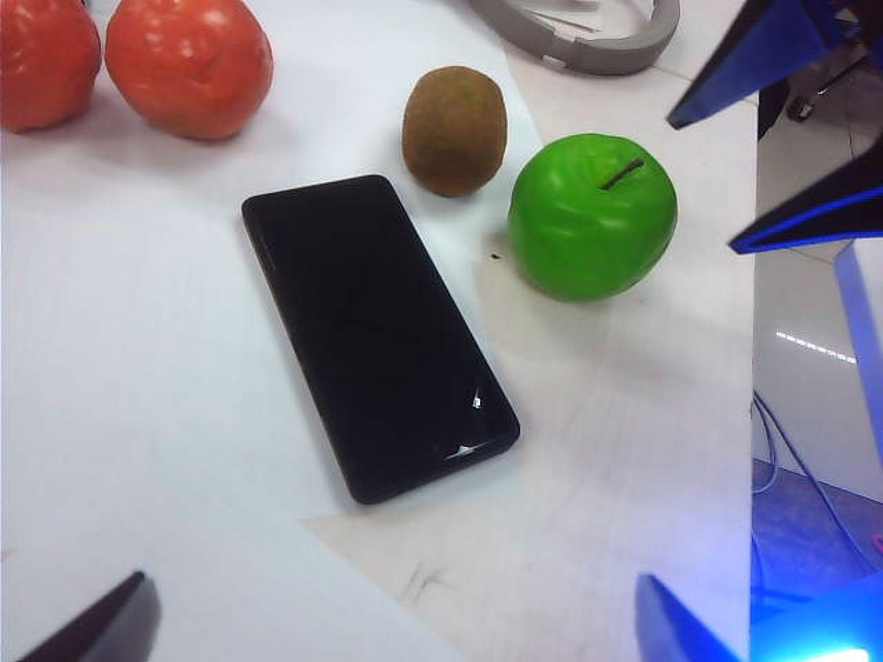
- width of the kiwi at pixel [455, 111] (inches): 2.2
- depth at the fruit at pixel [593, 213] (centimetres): 28.2
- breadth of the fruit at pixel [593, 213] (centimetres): 7.7
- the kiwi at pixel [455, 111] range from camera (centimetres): 32.2
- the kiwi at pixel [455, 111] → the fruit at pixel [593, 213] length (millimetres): 95
